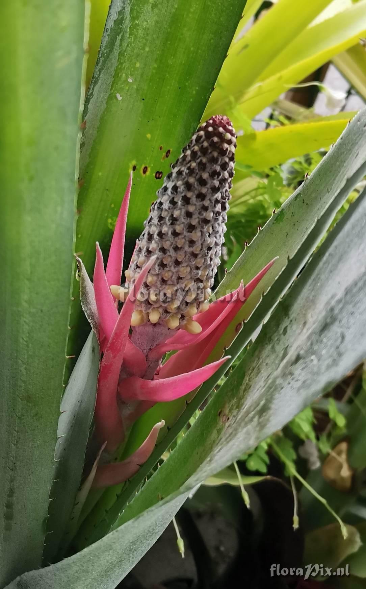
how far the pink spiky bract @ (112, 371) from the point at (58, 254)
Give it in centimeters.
About 10.0 centimeters

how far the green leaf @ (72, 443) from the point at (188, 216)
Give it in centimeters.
About 15.7 centimeters

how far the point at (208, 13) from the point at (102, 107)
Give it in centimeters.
About 8.7 centimeters

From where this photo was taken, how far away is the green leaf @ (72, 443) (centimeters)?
About 35.8 centimeters

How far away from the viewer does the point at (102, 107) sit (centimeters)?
About 38.0 centimeters

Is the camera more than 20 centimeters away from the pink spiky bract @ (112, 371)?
Yes

